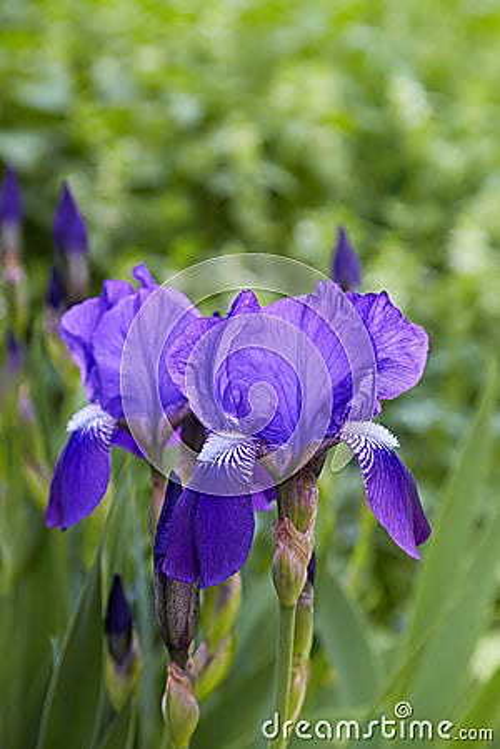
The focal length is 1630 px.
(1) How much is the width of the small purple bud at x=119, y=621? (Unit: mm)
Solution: 8 mm wide.
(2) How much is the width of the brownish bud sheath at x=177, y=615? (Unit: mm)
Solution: 12 mm wide.
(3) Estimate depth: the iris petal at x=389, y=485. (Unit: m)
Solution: It's about 0.484 m away.
